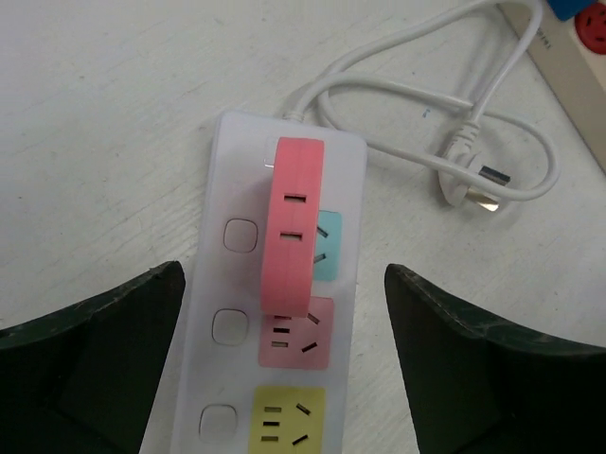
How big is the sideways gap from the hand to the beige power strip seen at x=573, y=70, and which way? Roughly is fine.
19 cm to the right
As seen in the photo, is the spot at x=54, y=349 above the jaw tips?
No
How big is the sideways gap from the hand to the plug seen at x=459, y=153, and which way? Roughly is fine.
10 cm to the right
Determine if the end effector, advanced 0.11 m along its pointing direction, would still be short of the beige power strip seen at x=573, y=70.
Yes
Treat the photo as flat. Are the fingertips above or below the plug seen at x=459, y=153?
Below
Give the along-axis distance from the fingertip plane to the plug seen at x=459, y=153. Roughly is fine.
About 9 cm
